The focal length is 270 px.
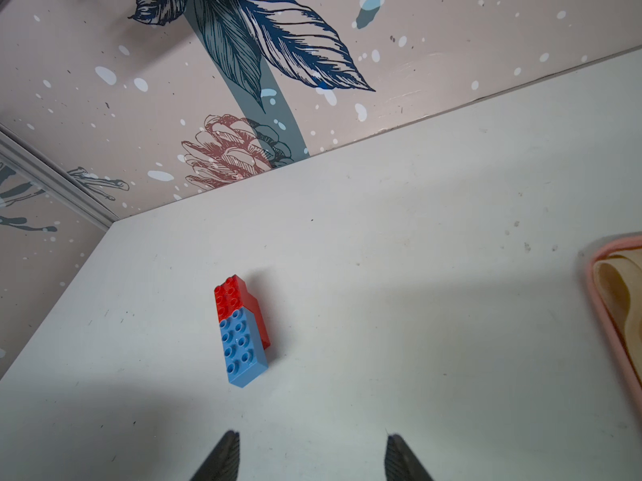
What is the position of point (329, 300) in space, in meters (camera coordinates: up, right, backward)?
(-0.060, 0.008, -0.289)

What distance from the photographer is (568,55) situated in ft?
1.155

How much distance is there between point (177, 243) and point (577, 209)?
0.557m

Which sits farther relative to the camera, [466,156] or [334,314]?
[466,156]

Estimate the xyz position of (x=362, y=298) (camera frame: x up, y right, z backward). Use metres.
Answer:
(-0.054, 0.042, -0.274)

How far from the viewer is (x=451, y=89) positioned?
40.2 cm

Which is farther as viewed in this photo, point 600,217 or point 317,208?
point 317,208

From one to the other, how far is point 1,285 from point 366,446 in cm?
80.3

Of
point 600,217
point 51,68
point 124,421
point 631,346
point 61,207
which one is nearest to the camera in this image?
point 631,346

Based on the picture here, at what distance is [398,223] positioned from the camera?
0.309m

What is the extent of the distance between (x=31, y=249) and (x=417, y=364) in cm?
84.8

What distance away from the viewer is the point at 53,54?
0.446 metres

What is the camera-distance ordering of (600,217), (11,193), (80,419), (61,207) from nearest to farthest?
(600,217) → (80,419) → (11,193) → (61,207)

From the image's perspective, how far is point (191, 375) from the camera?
0.311 metres

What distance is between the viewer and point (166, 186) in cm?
64.0

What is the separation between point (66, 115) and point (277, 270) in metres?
0.570

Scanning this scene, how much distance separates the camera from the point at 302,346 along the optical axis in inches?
10.71

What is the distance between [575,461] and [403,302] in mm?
134

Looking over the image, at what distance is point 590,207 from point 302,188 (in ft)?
1.067

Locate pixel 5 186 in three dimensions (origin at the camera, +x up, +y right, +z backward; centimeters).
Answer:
(11.2, -70.6, -57.8)

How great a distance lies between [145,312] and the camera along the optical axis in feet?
1.371

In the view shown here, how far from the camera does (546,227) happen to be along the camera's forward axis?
239 millimetres

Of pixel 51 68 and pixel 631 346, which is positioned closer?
pixel 631 346
